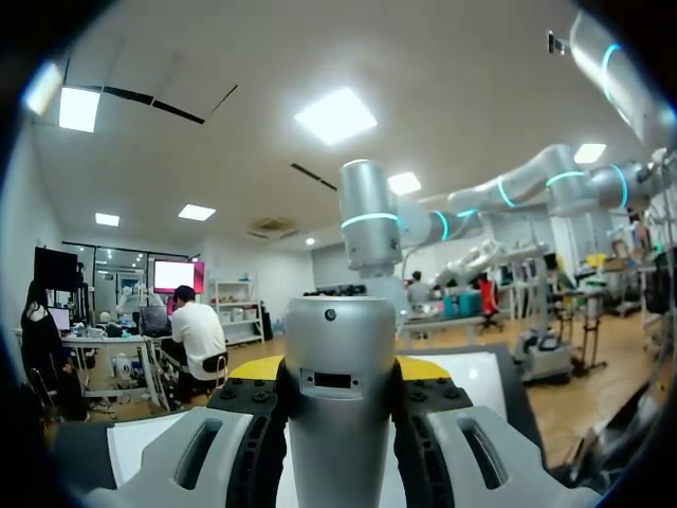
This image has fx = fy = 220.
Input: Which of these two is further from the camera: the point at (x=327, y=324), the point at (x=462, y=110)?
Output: point at (x=462, y=110)
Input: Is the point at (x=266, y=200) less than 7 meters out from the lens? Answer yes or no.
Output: Yes.
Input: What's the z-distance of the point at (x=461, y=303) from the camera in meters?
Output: 1.48
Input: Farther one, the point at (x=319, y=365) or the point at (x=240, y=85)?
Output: point at (x=240, y=85)
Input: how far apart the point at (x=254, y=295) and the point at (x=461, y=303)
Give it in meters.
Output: 4.78
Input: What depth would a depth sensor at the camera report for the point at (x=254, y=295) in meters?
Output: 5.12
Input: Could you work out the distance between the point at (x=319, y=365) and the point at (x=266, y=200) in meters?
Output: 3.69
